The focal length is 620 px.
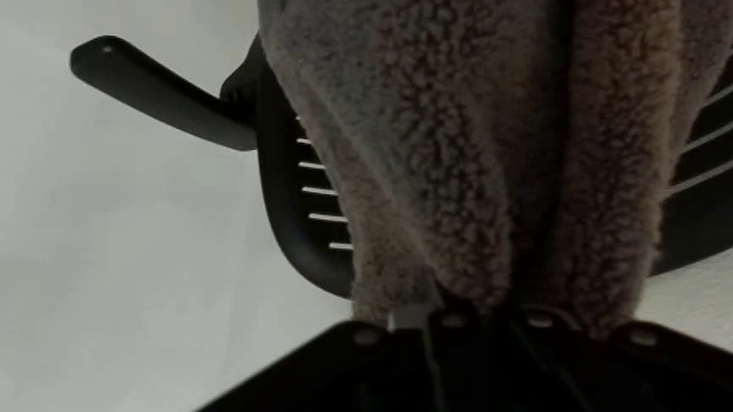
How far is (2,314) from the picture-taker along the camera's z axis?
3.407 ft

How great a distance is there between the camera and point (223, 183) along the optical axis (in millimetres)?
1248

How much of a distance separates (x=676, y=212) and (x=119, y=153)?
0.979 m

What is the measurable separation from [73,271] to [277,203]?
704mm

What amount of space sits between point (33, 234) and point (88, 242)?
0.091 meters

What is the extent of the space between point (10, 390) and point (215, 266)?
1.357ft

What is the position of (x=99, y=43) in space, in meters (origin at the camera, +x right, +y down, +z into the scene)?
(-0.196, -0.119, 0.453)

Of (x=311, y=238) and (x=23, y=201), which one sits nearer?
(x=311, y=238)

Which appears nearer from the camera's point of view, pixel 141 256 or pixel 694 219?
pixel 694 219

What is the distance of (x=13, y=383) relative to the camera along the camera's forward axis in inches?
40.63

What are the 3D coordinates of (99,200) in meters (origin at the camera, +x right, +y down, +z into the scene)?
(-0.496, -0.011, 1.139)

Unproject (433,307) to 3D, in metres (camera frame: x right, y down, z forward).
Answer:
(0.017, 0.025, 0.155)

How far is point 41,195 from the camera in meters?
1.086

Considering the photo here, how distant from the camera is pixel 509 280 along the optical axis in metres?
0.157

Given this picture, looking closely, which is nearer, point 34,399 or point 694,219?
point 694,219

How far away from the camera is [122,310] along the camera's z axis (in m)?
1.148

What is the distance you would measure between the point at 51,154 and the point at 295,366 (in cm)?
112.9

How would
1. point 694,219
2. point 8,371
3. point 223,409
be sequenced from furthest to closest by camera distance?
point 8,371 > point 694,219 > point 223,409

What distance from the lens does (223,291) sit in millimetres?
1252

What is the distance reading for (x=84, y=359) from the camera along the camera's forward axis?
3.611 feet

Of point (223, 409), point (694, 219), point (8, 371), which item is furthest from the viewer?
point (8, 371)

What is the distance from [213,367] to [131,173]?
41.3 centimetres

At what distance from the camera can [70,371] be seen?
3.553 ft
